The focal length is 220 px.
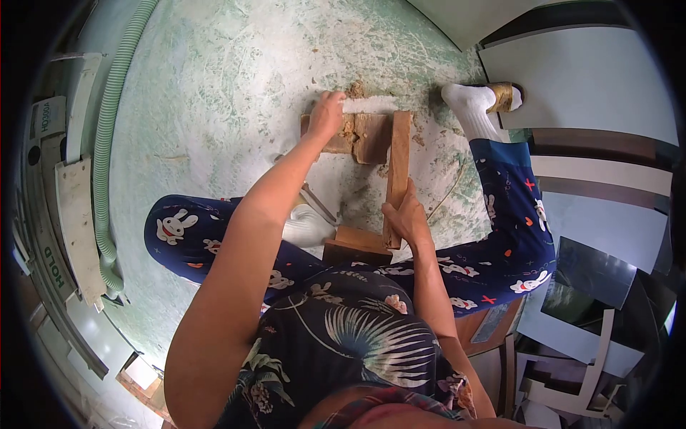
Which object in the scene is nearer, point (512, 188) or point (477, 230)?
point (512, 188)

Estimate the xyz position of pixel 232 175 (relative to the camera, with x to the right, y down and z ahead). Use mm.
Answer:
(-340, -115, 570)

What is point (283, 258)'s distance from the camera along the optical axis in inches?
15.07

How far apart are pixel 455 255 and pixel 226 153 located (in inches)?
24.84

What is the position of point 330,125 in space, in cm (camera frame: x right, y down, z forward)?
(-4.0, -18.3, 42.0)

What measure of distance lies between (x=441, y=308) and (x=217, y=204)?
1.403ft

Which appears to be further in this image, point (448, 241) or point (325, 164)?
point (448, 241)

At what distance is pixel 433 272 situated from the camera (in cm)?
35.8

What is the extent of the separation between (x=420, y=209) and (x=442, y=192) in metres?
0.227

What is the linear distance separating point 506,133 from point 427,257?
1.529 feet

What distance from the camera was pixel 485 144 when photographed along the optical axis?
362 millimetres

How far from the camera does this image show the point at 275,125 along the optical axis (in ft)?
1.713

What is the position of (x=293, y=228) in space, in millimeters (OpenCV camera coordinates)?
(-121, 27, 466)

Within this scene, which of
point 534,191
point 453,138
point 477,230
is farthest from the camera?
point 477,230

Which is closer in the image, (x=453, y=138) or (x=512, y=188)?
(x=512, y=188)

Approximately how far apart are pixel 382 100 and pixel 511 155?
329mm

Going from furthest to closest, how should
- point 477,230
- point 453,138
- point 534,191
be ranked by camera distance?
point 477,230
point 453,138
point 534,191

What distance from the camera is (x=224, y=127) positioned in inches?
20.23

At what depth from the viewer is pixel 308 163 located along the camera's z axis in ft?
1.265

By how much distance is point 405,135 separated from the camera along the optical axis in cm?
45.1

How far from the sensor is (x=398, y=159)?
0.438m

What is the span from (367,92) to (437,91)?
18.3 cm

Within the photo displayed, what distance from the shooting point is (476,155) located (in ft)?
1.289
